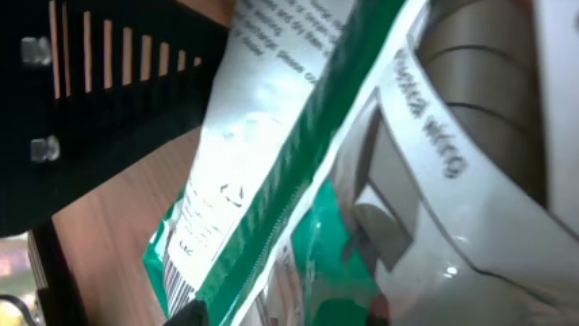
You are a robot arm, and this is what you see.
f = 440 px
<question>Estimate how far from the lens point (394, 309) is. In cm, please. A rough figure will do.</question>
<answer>Approx. 9 centimetres.</answer>
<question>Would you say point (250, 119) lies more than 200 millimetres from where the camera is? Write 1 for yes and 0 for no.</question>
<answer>0</answer>
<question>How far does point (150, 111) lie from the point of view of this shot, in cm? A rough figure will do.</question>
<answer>Approx. 12 centimetres.</answer>
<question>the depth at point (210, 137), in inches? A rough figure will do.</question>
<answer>Approx. 5 inches.</answer>
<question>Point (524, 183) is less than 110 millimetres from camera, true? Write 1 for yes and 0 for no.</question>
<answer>1</answer>
